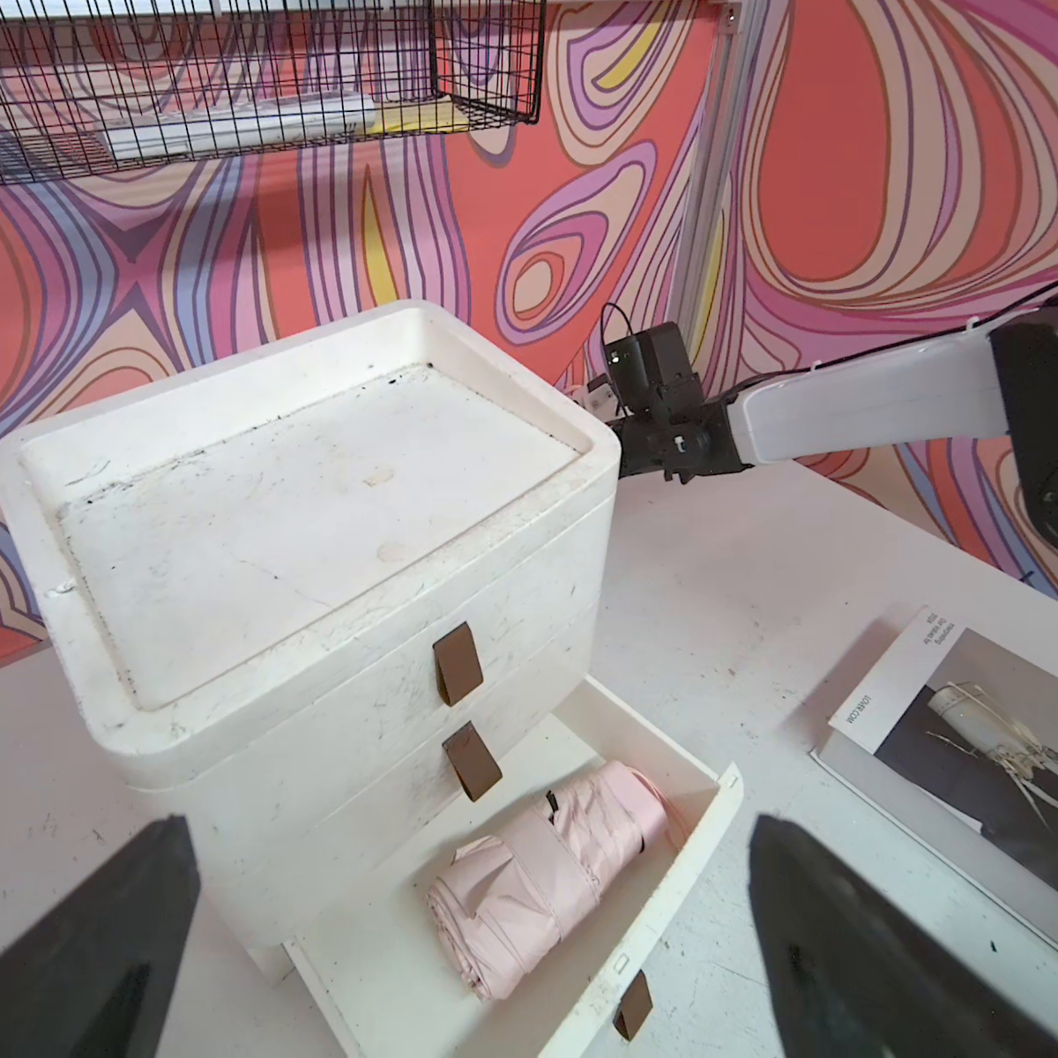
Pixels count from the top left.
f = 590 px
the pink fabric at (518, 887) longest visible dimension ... 6.2 in
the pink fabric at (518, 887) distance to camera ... 13.7 in
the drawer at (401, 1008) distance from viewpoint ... 13.7 in
